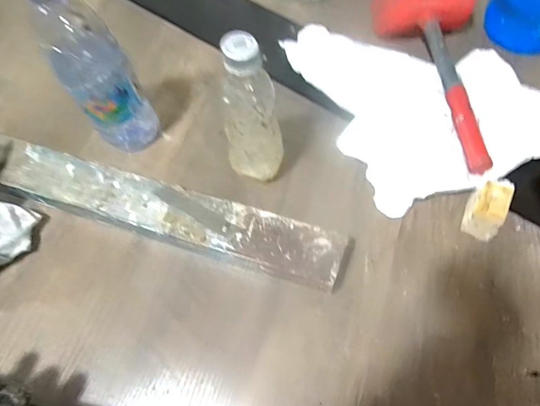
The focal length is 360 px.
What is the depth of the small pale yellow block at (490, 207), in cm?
39.6
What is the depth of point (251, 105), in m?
0.34
